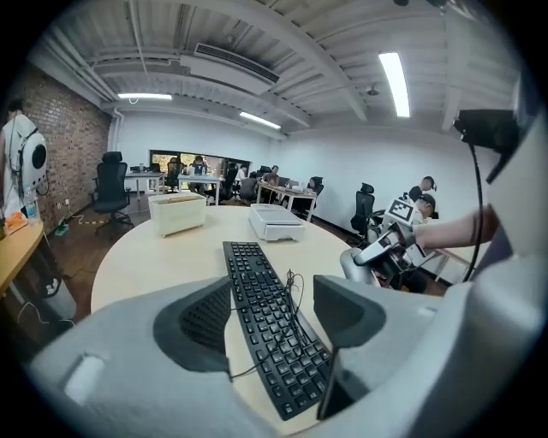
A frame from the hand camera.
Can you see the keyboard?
Yes.
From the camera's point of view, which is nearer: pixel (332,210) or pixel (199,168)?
Pixel (199,168).
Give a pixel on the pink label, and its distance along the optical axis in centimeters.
This photo doesn't show any pink label.
